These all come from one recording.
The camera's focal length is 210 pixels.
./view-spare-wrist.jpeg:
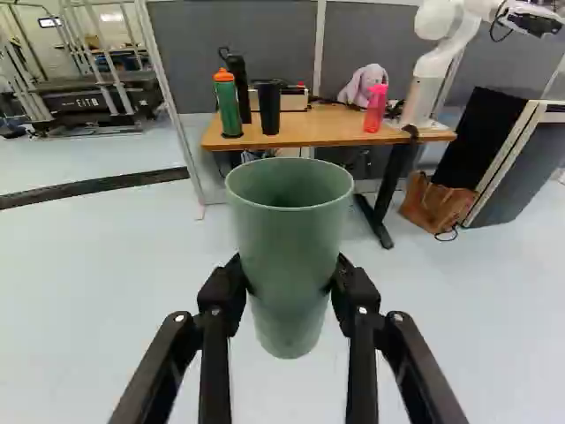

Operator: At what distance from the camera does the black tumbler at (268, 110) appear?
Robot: 31.5 inches.
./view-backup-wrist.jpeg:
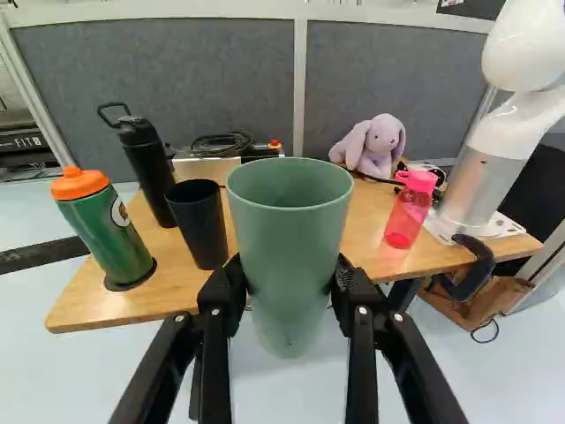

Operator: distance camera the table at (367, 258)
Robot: 18.3 inches.
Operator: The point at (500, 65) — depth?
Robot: 14.0 inches.
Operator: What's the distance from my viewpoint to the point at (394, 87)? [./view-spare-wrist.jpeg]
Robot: 51.8 inches.
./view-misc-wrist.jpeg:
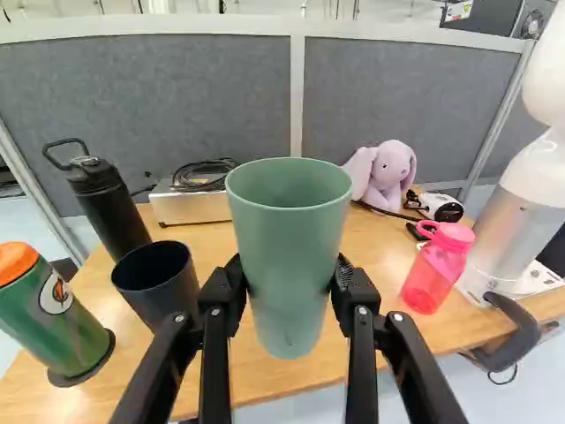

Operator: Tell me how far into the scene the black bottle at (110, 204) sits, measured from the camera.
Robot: 13.5 inches.
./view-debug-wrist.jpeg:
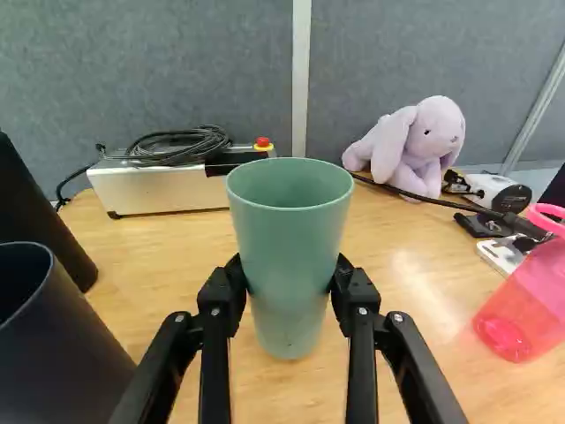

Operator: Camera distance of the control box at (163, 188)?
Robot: 15.6 inches.
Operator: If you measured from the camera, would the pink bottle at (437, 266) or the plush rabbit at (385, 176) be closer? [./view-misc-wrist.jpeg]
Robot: The pink bottle.
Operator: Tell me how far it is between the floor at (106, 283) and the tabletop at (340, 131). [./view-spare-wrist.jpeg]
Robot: 54.3 inches.
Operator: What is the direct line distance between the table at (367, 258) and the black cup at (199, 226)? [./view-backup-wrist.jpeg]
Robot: 13.7 inches.
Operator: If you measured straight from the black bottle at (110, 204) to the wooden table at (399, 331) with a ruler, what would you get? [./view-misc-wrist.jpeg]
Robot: 16.9 inches.
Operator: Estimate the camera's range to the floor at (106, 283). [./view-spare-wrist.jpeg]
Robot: 42.5 inches.
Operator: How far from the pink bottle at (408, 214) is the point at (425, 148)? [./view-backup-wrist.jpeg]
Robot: 31.0 inches.
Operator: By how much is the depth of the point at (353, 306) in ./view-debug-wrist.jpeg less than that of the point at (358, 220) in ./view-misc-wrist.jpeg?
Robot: 20.2 inches.
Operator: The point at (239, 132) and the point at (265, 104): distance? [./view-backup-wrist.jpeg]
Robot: 5.5 inches.
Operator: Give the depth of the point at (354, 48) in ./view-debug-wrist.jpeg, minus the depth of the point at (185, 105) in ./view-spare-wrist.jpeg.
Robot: -28.6 inches.
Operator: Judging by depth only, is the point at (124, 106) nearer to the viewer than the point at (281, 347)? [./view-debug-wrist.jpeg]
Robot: No.
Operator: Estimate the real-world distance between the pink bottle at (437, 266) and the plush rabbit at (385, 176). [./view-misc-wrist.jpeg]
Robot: 13.4 inches.
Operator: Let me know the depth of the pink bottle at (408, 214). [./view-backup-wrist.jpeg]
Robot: 17.1 inches.
